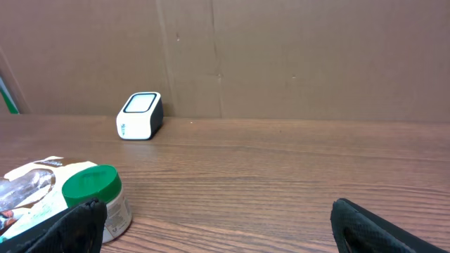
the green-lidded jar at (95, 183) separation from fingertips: 9.9 inches
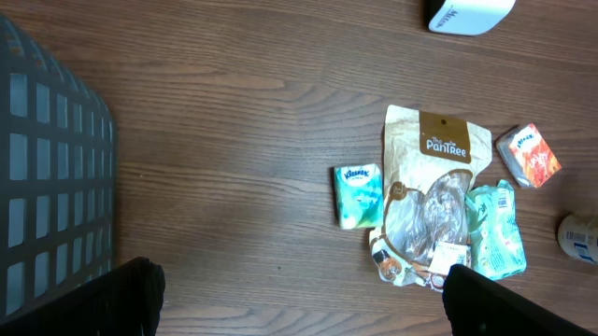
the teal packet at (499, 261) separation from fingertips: 15.6 inches
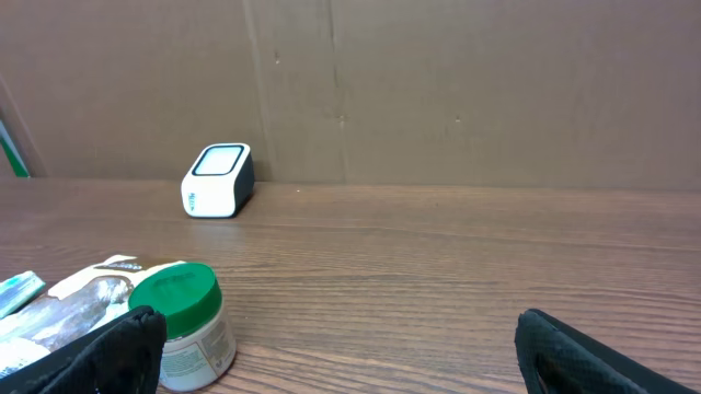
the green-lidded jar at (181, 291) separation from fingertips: 8.9 inches
